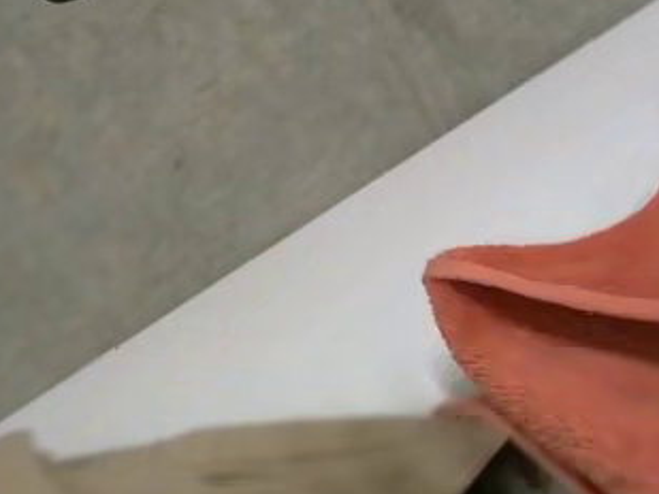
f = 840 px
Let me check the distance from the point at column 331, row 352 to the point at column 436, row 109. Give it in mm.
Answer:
315
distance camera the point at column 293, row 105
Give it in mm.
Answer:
691
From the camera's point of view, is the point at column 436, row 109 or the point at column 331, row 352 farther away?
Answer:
point at column 436, row 109
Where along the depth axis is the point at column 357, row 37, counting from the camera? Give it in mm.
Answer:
690
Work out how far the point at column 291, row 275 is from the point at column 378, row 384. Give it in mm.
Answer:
216
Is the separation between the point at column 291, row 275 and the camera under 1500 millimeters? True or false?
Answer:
true
